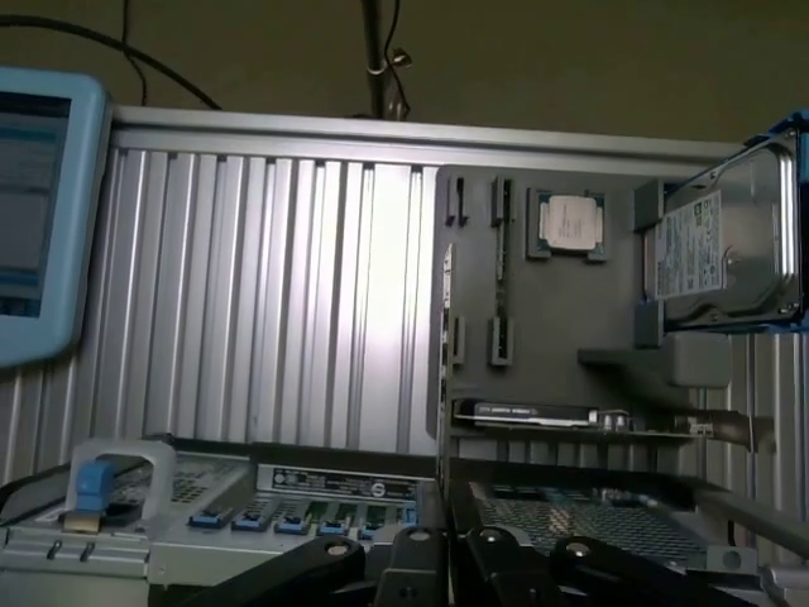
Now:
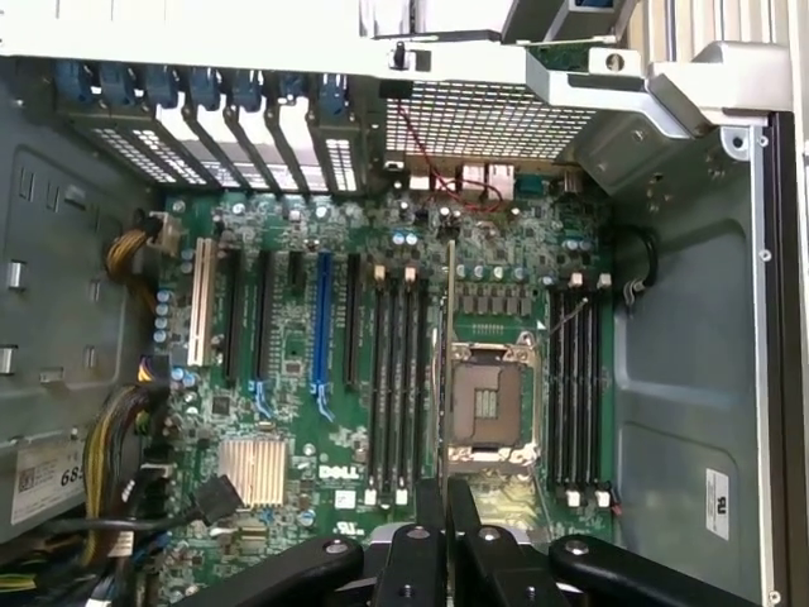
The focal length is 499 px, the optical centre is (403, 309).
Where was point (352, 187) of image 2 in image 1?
hidden
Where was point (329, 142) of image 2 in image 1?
hidden
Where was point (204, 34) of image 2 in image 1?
hidden
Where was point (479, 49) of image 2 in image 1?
hidden
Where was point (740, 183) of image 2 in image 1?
out of view
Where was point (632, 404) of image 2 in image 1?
out of view
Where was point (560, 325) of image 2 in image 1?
out of view
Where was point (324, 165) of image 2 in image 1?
hidden
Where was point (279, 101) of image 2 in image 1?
hidden
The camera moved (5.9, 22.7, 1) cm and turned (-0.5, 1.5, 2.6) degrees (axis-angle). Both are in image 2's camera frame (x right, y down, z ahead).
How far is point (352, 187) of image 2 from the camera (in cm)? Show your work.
Match in image 1: hidden, so can't triangulate
Estimated depth ≈ 34.1 cm
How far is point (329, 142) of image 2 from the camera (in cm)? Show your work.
Match in image 1: hidden, so can't triangulate
Estimated depth ≈ 26.6 cm
